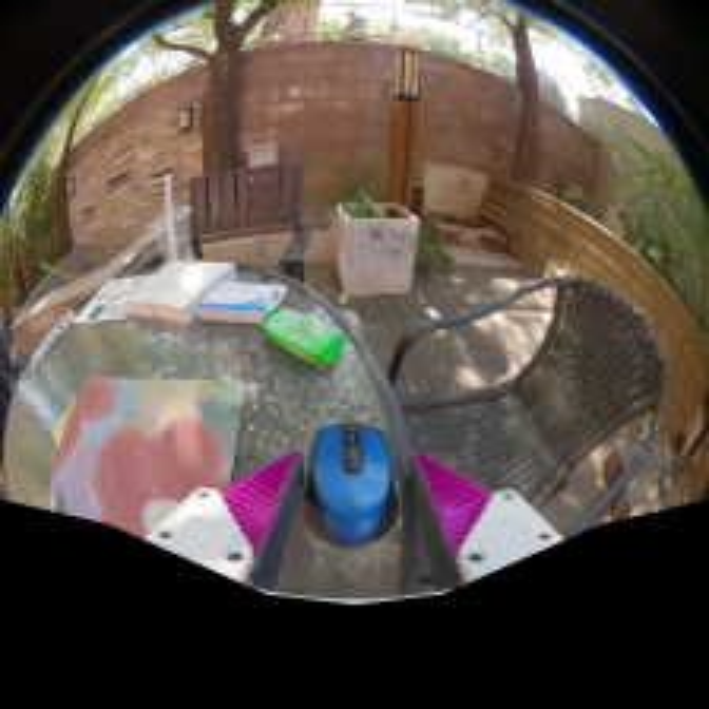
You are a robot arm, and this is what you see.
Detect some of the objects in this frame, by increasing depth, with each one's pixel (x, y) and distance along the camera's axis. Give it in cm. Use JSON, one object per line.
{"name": "blue computer mouse", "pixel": [349, 485], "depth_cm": 15.0}
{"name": "green plastic packet", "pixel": [314, 343], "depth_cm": 26.5}
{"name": "white book", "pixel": [181, 299], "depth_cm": 30.7}
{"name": "white book", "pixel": [140, 302], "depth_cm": 31.0}
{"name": "white book", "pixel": [238, 302], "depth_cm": 31.2}
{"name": "black wicker chair", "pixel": [457, 409], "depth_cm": 66.6}
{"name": "brown wooden bench", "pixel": [270, 194], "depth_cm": 89.9}
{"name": "stone planter", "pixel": [371, 254], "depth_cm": 150.3}

